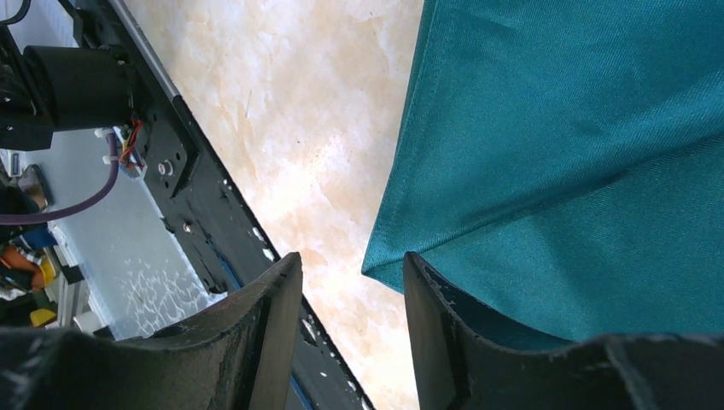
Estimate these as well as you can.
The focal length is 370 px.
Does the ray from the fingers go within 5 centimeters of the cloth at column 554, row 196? No
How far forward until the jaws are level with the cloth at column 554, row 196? 1.0 centimeters
